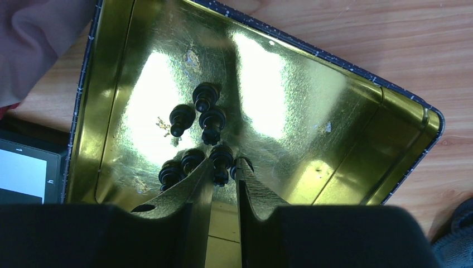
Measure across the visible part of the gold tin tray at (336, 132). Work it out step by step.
Real span ≈ 16.0 cm
Edges: (76, 105), (428, 105)
Span in pixels = 428 − 76 = 352 px
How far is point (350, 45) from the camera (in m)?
0.151
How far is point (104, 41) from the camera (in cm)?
10.6
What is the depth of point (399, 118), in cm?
14.5
